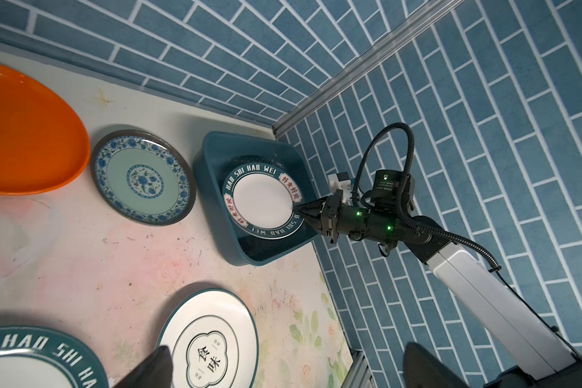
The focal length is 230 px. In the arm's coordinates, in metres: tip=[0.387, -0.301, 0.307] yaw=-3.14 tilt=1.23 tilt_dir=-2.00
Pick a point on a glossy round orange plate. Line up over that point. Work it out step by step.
Glossy round orange plate: pixel (26, 142)
Where the gripper would land: (79, 370)
Offset right in the picture: about -0.132 m
Offset up in the picture: about 0.215 m
Picture right, in the arm's axes = (cos(yaw), sin(yaw)) = (cos(-3.14), sin(-3.14)) = (-1.000, -0.002)
Picture up, in the arm's axes = (-sin(yaw), cos(yaw)) = (0.002, -1.000)
Move = offset right * picture right + offset up * picture up = -0.132 * (-1.000, -0.002) + 0.215 * (0.002, -1.000) = (0.132, -0.215) m
Goal = tip + move = (0.387, -0.301) + (0.132, -0.215) = (0.519, -0.516) m
Length of the move = sqrt(0.132^2 + (-0.215)^2) = 0.252 m
Lined up to begin with (within 0.02 m)? 0.252 >= 0.02, so no
